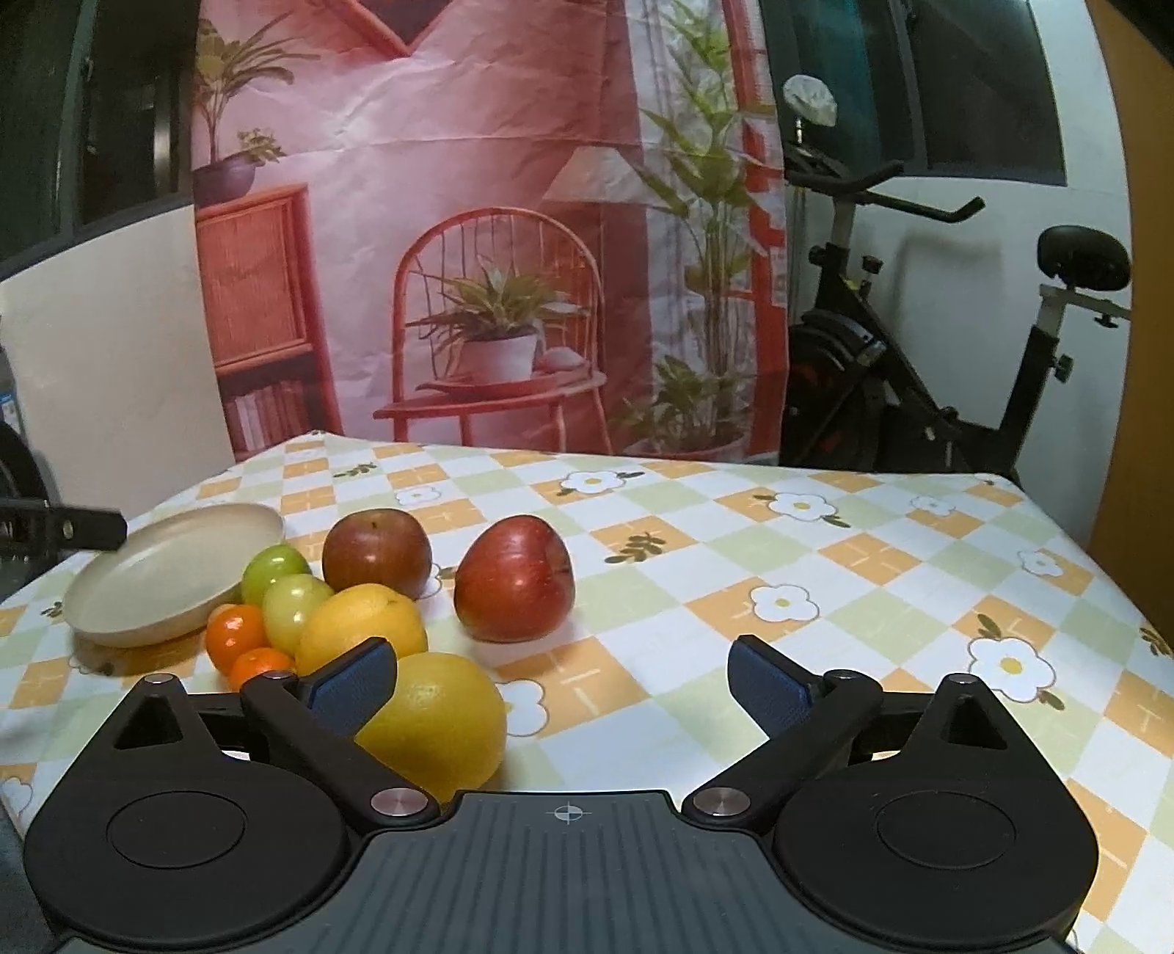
From the viewpoint of this photo, the brown fruit at pixel 381,544 is 28.5 centimetres away.
Seen from the camera, of the red apple at pixel 515,581 and the plate at pixel 152,591 the further one is the plate.
Edge to edge, the red apple at pixel 515,581 spans 5.8 centimetres.
